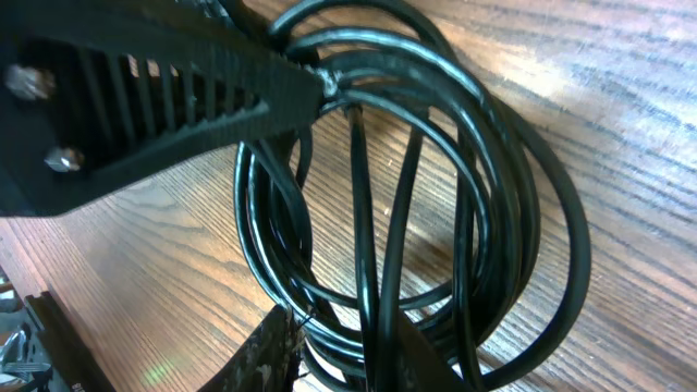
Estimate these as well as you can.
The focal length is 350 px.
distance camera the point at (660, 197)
11.6 cm

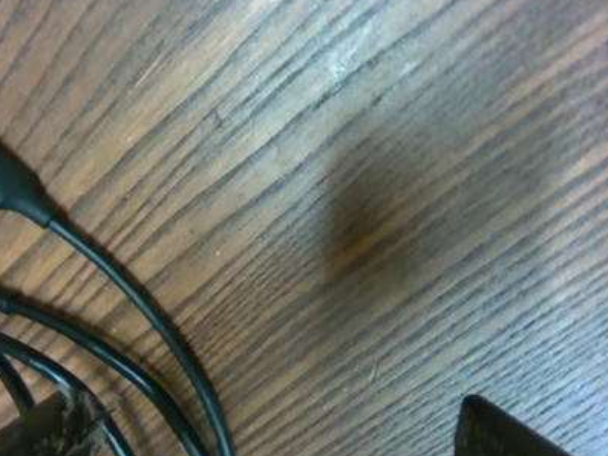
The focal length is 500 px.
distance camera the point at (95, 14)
13.1 cm

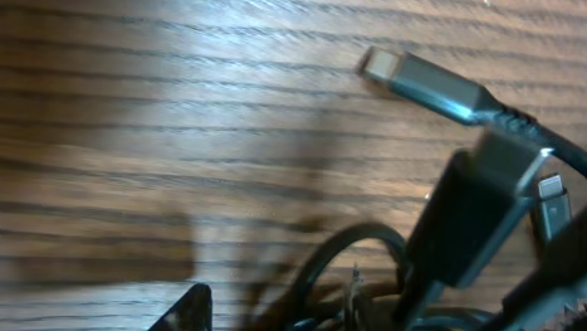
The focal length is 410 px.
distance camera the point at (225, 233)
10.5 cm

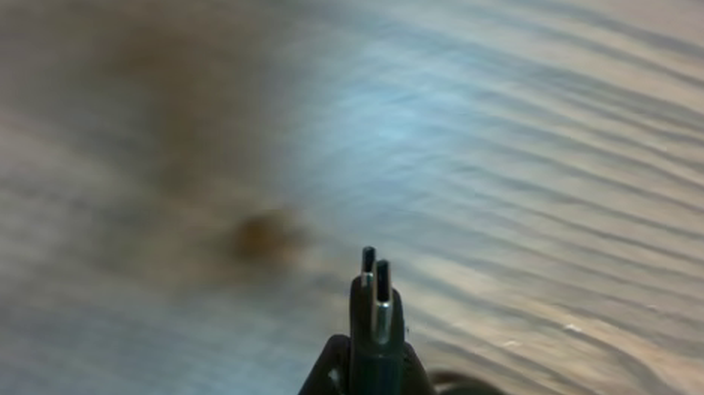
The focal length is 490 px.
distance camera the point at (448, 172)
12.8 cm

